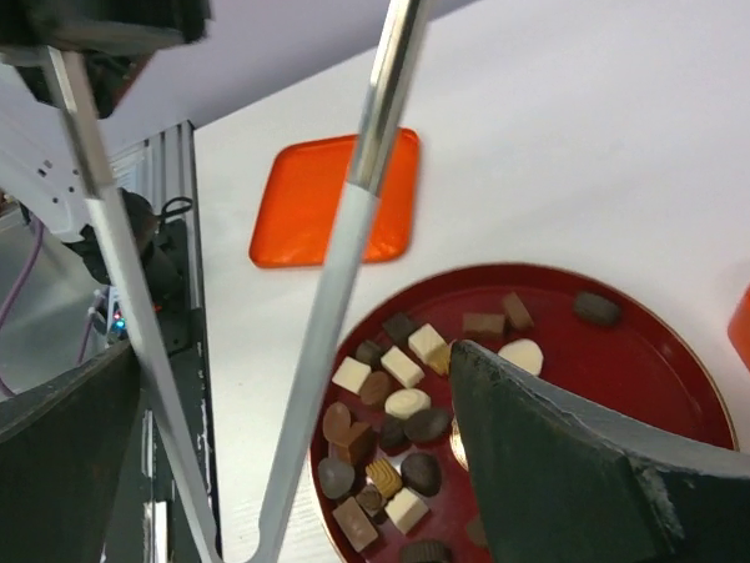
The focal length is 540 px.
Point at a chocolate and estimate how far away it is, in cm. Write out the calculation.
Location: (421, 472)
Opposite edges: (401, 474), (441, 474)
Apparent size = 441 − 401 = 40 px
True size ≈ 3.1 cm
Depth = focal length × true size / apparent size = 540 × 3.1 / 40 = 41.9 cm
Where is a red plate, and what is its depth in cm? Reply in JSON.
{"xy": [627, 366], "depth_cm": 41.5}
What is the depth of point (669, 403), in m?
0.391
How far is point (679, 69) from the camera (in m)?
0.542
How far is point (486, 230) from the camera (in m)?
0.531
